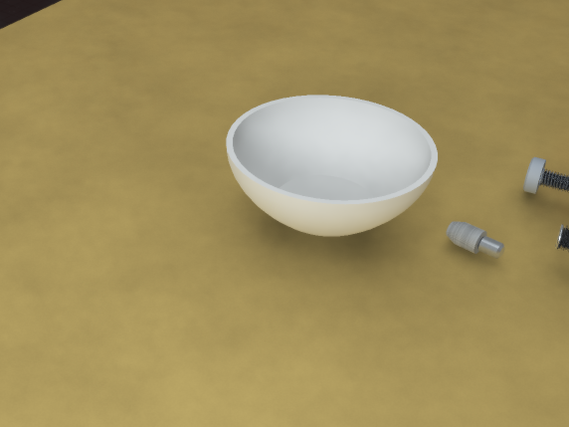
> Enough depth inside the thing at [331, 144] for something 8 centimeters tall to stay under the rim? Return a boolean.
false
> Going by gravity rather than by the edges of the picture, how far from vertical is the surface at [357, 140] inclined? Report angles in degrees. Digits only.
36
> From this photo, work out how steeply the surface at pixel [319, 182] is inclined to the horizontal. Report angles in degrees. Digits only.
0
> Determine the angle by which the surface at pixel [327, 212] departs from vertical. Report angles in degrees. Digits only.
13
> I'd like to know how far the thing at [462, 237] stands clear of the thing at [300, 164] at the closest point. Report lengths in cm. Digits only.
3
